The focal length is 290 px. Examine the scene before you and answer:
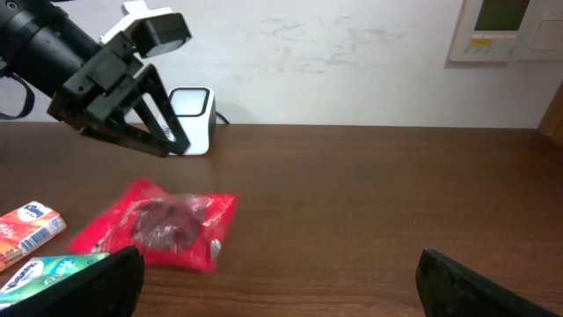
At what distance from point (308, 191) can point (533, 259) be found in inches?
10.42

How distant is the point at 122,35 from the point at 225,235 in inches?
8.94

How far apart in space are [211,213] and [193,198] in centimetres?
2.6

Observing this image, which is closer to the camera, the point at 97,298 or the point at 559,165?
the point at 97,298

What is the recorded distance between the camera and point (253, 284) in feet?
0.910

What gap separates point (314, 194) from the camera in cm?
40.9

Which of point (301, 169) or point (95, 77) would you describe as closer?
point (95, 77)

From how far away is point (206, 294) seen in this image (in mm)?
268

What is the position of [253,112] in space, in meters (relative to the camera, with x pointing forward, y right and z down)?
(0.614, -0.054, -0.097)

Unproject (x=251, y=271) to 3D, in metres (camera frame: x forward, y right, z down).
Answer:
(0.292, -0.028, 0.117)

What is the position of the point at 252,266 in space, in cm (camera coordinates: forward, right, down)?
(29.7, -2.7, 11.4)

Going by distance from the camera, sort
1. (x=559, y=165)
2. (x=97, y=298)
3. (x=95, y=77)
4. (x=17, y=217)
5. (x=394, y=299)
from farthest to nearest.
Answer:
1. (x=559, y=165)
2. (x=17, y=217)
3. (x=394, y=299)
4. (x=95, y=77)
5. (x=97, y=298)

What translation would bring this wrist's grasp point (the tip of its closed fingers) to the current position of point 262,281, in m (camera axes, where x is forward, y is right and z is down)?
(0.187, -0.016, 0.087)

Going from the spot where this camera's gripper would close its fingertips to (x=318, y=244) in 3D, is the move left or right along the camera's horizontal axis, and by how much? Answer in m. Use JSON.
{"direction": "right", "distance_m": 0.045}

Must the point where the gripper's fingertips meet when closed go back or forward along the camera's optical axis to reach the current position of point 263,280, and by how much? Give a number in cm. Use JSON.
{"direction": "forward", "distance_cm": 18.8}

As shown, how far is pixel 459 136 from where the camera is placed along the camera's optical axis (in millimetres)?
588

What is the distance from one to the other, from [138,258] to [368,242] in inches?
11.25

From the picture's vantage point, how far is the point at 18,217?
316 millimetres

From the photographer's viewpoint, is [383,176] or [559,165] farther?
[559,165]

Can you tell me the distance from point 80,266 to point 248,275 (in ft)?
0.509

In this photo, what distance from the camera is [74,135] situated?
1.887 ft

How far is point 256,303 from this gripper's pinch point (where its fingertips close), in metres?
0.194

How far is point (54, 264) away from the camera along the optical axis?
0.860 ft

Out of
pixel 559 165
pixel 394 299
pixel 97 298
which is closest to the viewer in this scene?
pixel 97 298

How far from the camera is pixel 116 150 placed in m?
0.520

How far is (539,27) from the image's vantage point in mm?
512

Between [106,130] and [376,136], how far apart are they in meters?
0.493
